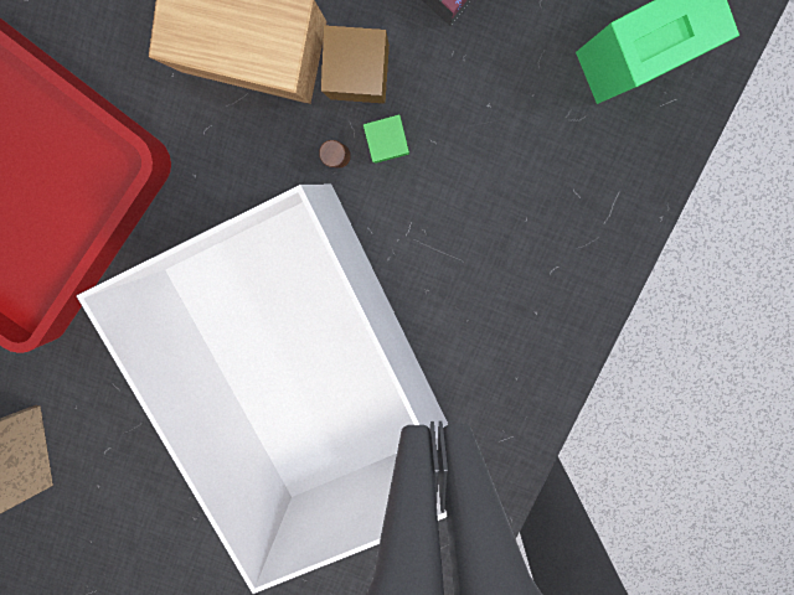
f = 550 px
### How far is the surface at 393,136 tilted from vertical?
About 90°

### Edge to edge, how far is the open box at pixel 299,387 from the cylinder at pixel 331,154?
About 0.5 inches

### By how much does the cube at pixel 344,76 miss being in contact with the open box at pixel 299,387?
About 2.4 inches

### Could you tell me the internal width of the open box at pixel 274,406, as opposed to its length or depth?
About 5.7 inches

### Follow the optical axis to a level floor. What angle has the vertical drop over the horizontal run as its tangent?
About 78°

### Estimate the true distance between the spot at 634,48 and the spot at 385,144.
About 6.4 inches

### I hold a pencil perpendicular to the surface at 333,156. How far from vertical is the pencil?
About 0°

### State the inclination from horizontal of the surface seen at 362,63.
About 0°

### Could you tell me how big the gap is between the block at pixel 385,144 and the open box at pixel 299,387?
About 1.5 inches

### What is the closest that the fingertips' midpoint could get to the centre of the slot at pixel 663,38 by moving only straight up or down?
About 7.7 inches

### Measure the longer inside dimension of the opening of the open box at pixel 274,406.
About 8.5 inches

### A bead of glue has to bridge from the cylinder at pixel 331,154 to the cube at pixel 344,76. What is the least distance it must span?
About 1.2 inches

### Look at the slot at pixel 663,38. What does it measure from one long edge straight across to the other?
About 0.5 inches

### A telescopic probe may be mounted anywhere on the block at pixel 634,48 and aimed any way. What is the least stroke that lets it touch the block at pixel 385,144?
About 5.2 inches

